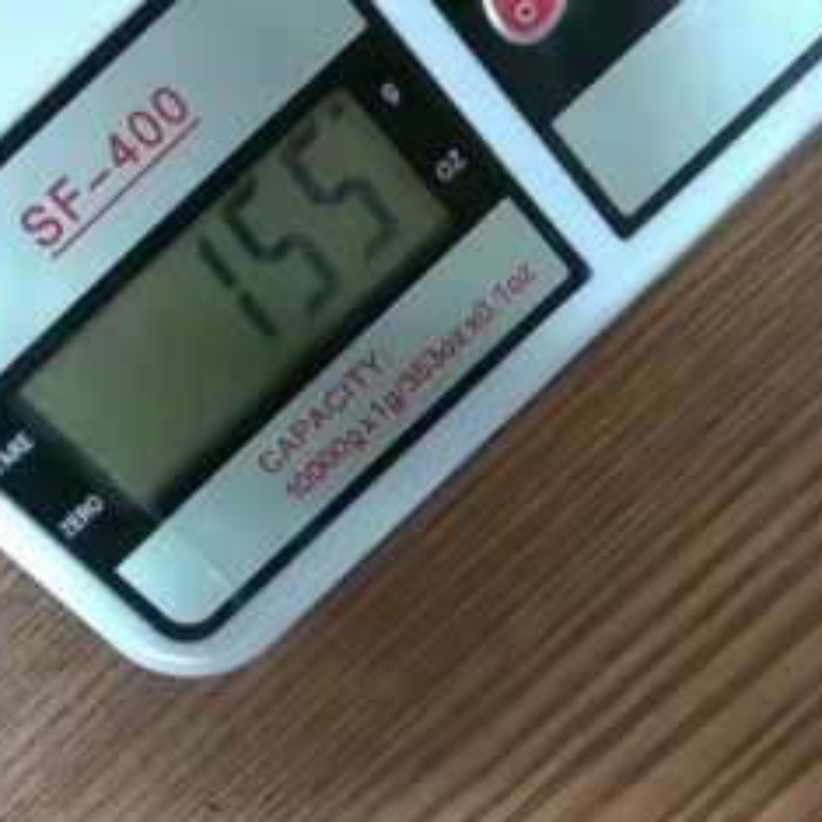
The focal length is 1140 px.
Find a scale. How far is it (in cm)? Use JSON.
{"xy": [180, 180], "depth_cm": 12.5}
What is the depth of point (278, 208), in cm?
12.8
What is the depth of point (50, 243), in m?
0.124
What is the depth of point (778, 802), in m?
0.173
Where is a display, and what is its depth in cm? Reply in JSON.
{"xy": [257, 285], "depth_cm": 13.0}
